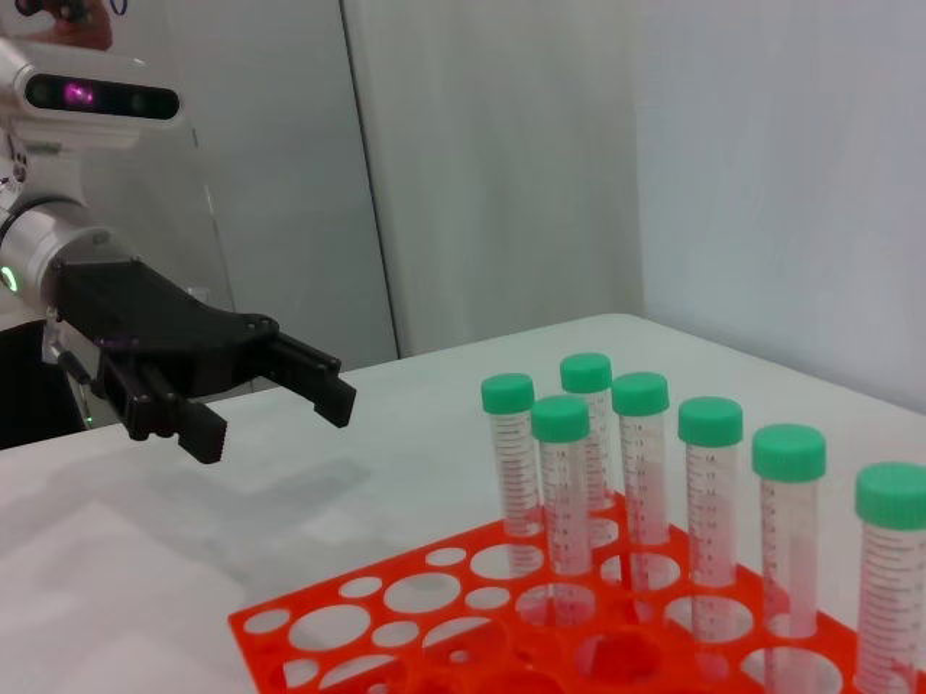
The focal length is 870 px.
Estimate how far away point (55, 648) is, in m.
0.445
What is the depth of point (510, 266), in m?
1.315
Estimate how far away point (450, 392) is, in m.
0.752
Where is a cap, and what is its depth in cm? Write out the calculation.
Position in the image: (889, 487)
Edge pixels: (890, 461), (890, 528)
Size in the image = 528 - 461 = 67 px
True size ≈ 1.9 cm
Depth = focal length × true size / size in the image = 870 × 1.9 / 67 = 24.7 cm
